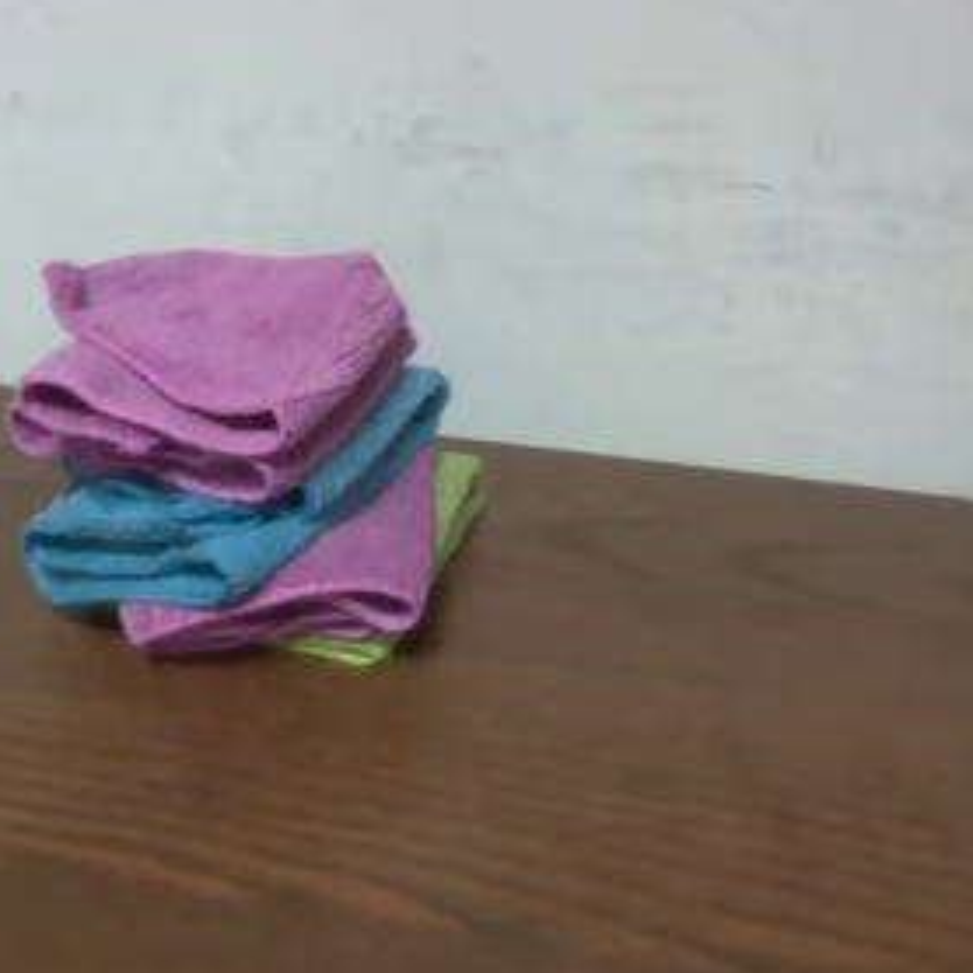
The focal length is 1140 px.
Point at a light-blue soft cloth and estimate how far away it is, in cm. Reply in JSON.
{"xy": [131, 540], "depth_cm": 40.6}
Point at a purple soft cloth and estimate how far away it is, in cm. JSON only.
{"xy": [348, 589], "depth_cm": 40.8}
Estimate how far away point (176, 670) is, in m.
0.427
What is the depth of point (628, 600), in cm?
49.3
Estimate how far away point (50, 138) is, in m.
0.622
